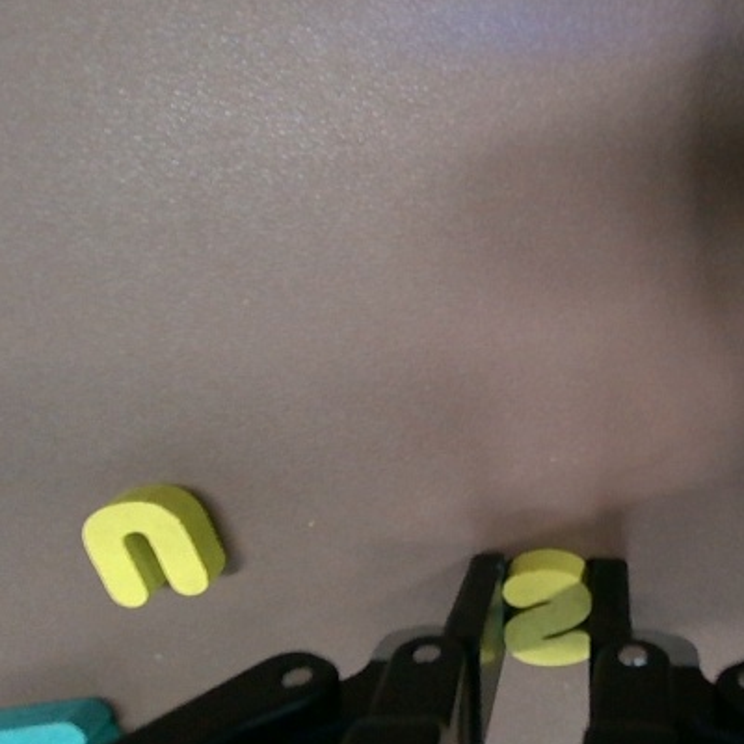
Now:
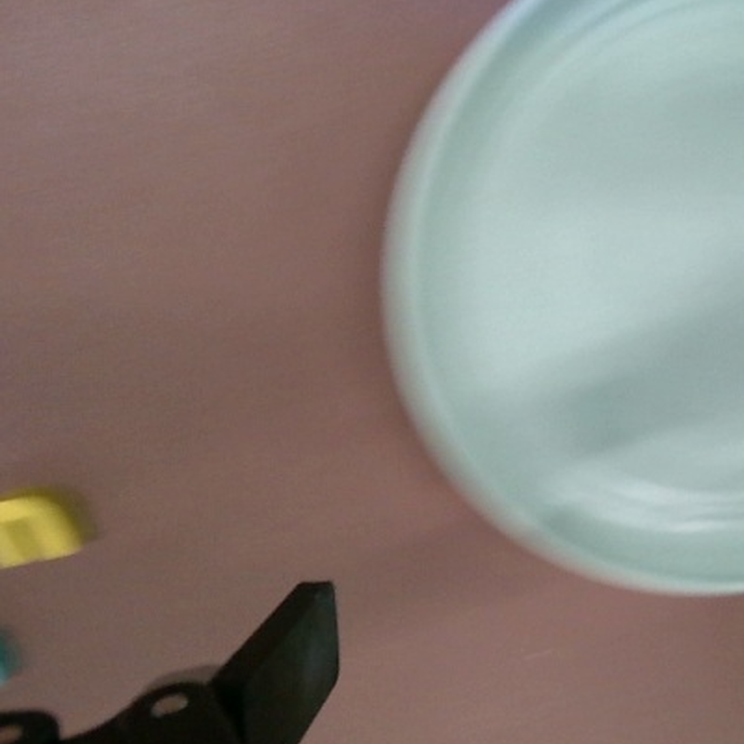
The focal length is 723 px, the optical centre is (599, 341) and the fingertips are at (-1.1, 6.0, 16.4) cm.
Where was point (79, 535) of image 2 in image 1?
[220, 562]
